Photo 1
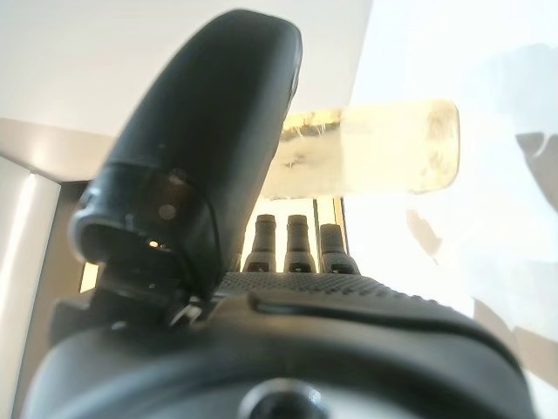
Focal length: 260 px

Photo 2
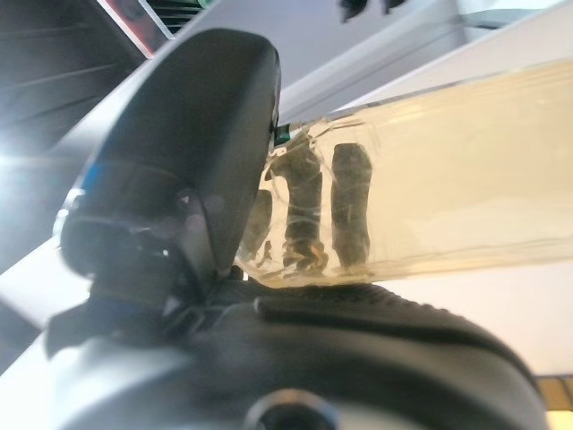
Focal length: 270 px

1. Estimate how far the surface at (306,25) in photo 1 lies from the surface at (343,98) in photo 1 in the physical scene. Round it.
Approx. 14 cm
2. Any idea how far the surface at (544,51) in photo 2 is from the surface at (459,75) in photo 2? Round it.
Approx. 7 cm
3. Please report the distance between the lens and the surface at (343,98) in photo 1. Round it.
Approx. 43 cm
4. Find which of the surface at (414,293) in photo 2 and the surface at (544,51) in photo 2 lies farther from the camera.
The surface at (414,293) in photo 2
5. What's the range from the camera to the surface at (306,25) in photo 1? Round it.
Approx. 32 cm
